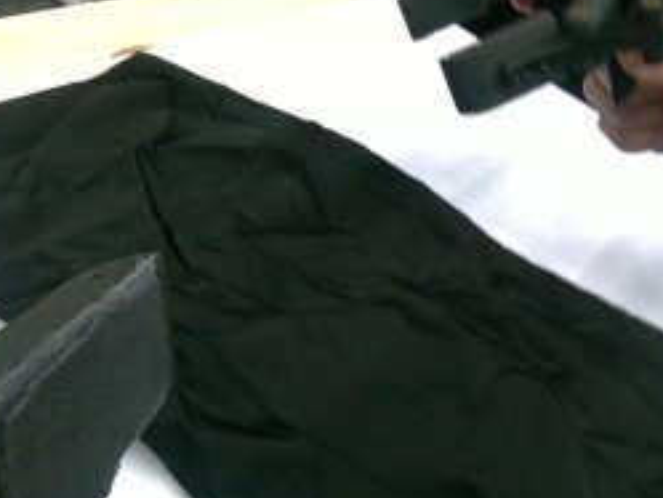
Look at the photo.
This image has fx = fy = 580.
Input: Tell me if the cloth at (371,355) is beyond 40cm from the camera. Answer yes or no.
Output: no
Input: At which pixel can you see a white sheet, and how far away, in centimeters?
Output: (584,182), 37cm
